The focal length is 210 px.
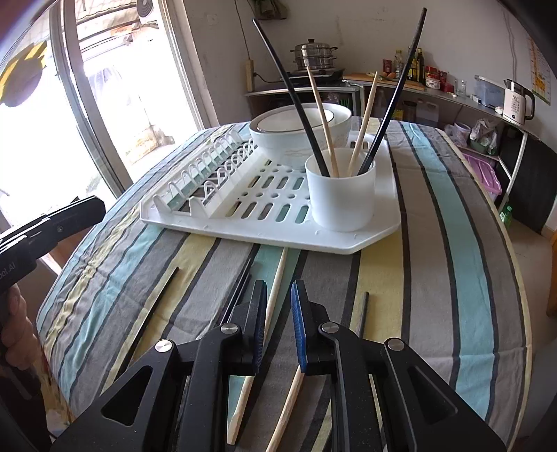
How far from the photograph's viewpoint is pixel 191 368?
2.53 inches

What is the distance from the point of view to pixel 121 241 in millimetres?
292

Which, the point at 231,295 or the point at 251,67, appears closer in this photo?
the point at 231,295

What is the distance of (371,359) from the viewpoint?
0.063 metres

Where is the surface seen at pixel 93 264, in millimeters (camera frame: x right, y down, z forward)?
(-315, 53, 266)

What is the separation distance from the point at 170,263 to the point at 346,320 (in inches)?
8.00

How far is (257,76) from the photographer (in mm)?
1163

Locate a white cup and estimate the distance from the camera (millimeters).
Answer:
(341, 198), 178 millimeters

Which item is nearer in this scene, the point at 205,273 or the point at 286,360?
the point at 286,360

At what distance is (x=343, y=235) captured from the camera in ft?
0.651

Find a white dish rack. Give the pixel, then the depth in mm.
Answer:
(244, 209), 267 mm

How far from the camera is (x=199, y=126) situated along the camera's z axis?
1.158 m

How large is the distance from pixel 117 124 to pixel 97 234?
2.602m

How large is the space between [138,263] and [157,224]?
6.3 cm

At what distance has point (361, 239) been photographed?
0.614 ft

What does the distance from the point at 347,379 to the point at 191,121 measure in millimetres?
1464

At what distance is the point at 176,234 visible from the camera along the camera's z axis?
0.272 meters

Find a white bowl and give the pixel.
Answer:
(298, 126)

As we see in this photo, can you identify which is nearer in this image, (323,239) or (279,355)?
(279,355)

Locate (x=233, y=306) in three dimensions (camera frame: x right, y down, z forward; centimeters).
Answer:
(-3.9, 6.6, 18.1)
